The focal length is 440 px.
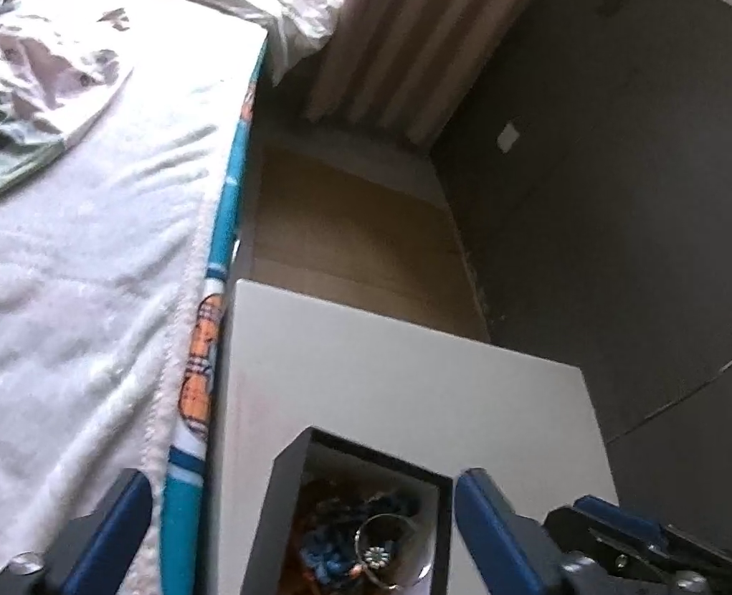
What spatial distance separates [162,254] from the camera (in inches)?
12.71

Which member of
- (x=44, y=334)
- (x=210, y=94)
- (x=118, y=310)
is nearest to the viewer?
(x=44, y=334)

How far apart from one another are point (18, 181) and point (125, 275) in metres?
0.15

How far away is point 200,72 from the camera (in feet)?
1.84

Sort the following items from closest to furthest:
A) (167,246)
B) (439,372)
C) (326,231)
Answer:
(167,246) → (439,372) → (326,231)

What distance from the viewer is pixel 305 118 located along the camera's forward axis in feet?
4.66

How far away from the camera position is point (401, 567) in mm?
240

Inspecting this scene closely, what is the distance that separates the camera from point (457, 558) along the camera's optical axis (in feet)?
0.94

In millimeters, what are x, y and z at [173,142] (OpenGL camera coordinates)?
(-200, 174, -425)

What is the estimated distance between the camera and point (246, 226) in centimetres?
106.1

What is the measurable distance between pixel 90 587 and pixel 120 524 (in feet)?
0.06

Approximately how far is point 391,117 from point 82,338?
1.60 metres

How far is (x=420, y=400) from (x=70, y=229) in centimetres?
32.4

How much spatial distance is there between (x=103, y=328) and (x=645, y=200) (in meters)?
1.06

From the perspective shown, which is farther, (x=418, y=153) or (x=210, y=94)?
(x=418, y=153)

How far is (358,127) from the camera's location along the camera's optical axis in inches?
65.95

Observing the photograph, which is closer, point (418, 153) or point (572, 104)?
point (572, 104)

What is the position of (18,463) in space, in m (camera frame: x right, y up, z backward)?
(-0.195, -0.090, -0.179)

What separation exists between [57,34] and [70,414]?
612 millimetres

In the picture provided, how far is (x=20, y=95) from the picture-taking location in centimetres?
32.9

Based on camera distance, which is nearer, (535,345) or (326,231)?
(535,345)

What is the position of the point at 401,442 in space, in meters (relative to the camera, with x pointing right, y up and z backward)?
(0.029, -0.111, -0.329)

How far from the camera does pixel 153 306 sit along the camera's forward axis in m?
0.29
